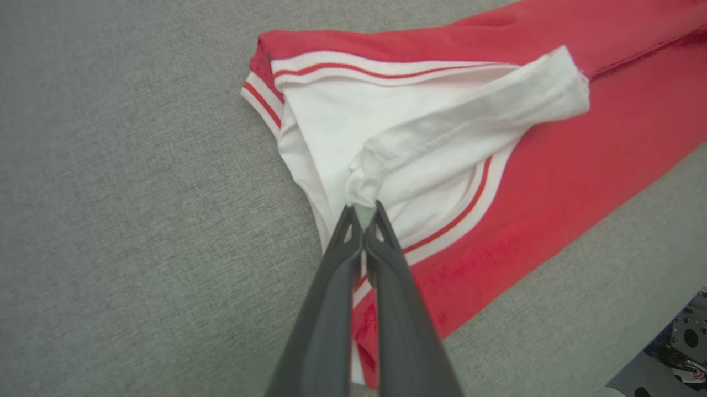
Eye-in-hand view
Which one is more in the foreground, the spot at (312, 68) or the spot at (585, 172)? Reply in plain English.
The spot at (312, 68) is nearer the lens.
Does the gap between the lens and the spot at (96, 192) exceed 90 mm? Return a boolean.
True
Estimate, in the real 3D scene, the distance from the spot at (278, 149) to the spot at (648, 62). Reply in plain English.
277 mm
The spot at (585, 172) to the spot at (301, 28), how far? Reply in plain English.
Straight line: 200 mm.
Distance of the spot at (499, 336) from the lens? Reply in plain English.
Roughly 140 mm from the viewpoint.
Given the spot at (648, 62) and the spot at (278, 149), return the one closer to the camera. Reply in plain English.
Should be the spot at (278, 149).
What's the 3D distance the spot at (96, 192) to the spot at (499, 336)? Reply in plain English.
~224 mm
Work out how far the spot at (301, 28) is from the camera's viewpoint. Reply in plain English.
Approximately 174 mm.
